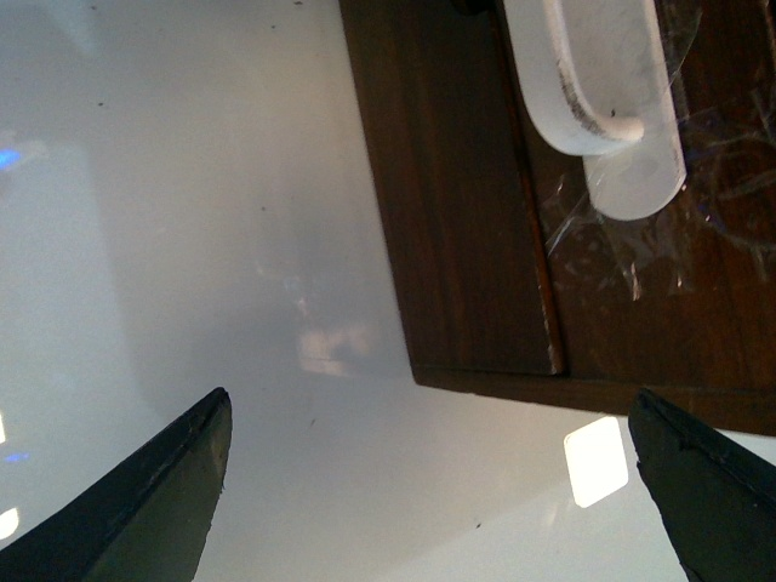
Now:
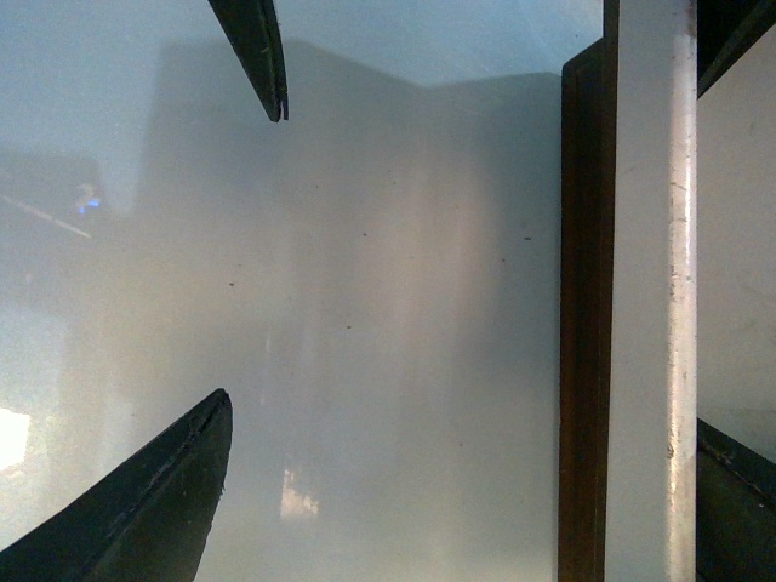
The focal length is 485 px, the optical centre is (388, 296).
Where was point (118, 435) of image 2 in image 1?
out of view
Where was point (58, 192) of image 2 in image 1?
out of view
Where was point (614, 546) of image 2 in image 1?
moved
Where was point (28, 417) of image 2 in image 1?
out of view
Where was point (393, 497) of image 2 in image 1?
[129, 234]
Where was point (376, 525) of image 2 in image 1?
[115, 263]
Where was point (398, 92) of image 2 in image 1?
out of view
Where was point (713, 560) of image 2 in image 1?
on the gripper
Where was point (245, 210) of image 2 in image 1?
out of view
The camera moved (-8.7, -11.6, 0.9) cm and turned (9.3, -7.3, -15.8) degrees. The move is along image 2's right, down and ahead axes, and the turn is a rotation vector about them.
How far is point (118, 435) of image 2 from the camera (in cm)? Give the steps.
In image 1: out of view, so can't triangulate
Estimated depth: about 19.0 cm
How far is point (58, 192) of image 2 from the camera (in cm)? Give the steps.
In image 1: out of view, so can't triangulate
Estimated depth: about 19.2 cm
